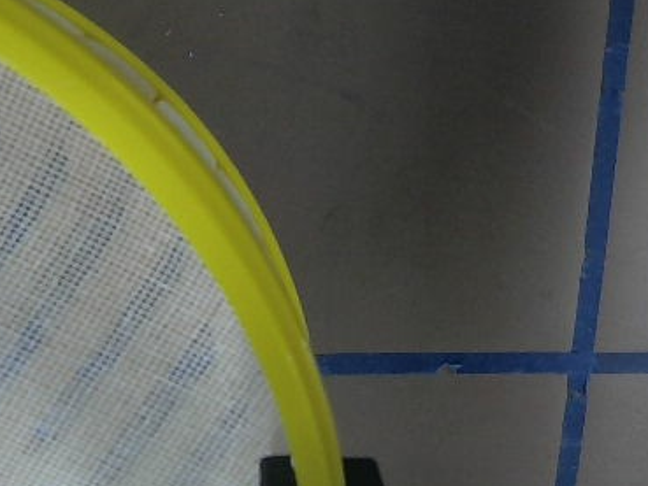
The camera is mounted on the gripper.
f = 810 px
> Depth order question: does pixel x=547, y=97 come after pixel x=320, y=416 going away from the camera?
yes
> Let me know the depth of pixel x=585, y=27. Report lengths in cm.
about 32.8 cm
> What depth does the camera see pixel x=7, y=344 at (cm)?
about 15.1 cm
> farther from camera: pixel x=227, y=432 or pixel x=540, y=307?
pixel x=540, y=307
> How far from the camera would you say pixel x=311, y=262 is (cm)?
about 33.9 cm
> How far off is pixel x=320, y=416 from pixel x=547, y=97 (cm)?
about 24.1 cm
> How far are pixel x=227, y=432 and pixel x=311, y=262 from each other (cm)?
about 18.7 cm
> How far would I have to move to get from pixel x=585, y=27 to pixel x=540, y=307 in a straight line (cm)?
about 11.8 cm
